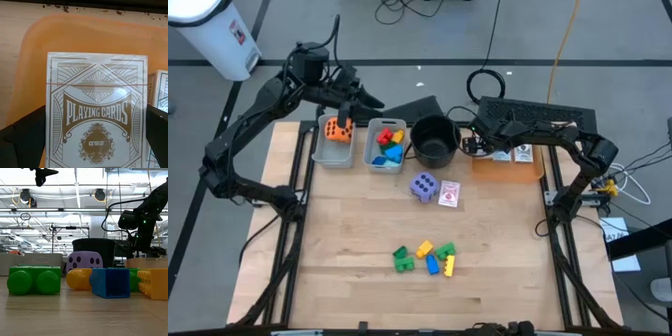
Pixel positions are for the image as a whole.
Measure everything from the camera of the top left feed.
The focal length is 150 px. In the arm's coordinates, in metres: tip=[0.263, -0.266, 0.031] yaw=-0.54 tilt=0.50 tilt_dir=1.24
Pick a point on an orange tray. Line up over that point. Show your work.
Orange tray: at (38, 51)
Going straight down, the gripper lands at: (94, 110)
Error right in the picture ≈ -0.053 m
Error up in the picture ≈ 0.053 m
Picture right, in the arm's axes = (cos(yaw), sin(yaw)) = (cos(-0.54), sin(-0.54)) = (0.858, -0.514)
Picture up, in the arm's axes = (-sin(yaw), cos(yaw)) = (0.514, 0.858)
Move = error right × picture right + error up × picture up = -0.053 × (0.858, -0.514) + 0.053 × (0.514, 0.858) = (-0.018, 0.073) m
Target = tip + move = (0.263, -0.266) + (-0.018, 0.073) = (0.245, -0.193) m
Distance to move = √((-0.018)² + 0.073²) = 0.075 m
Lined up before moving (within 0.02 m)? 0.075 ≥ 0.02, so no
